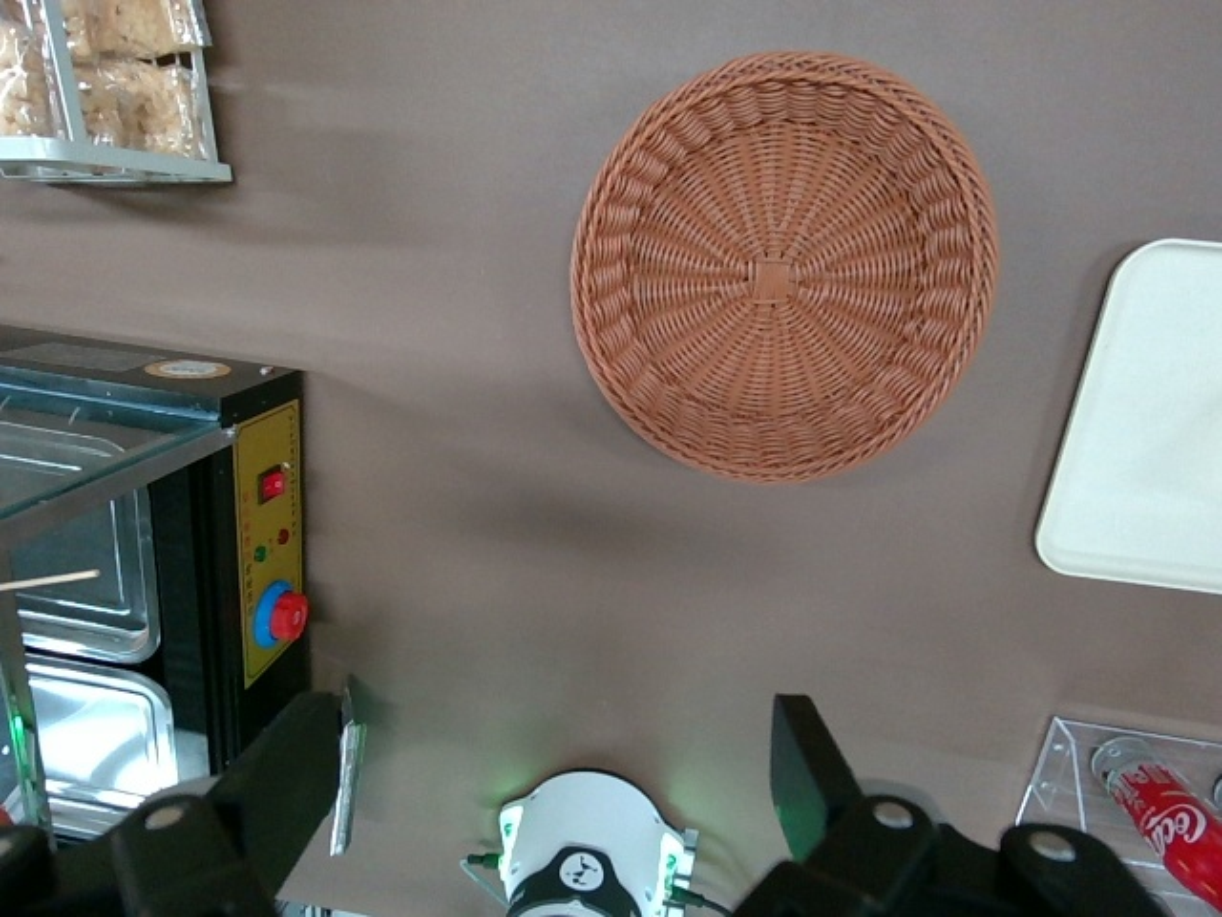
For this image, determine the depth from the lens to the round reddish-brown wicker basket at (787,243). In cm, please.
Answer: 54.9
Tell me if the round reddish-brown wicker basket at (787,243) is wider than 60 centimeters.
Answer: No.
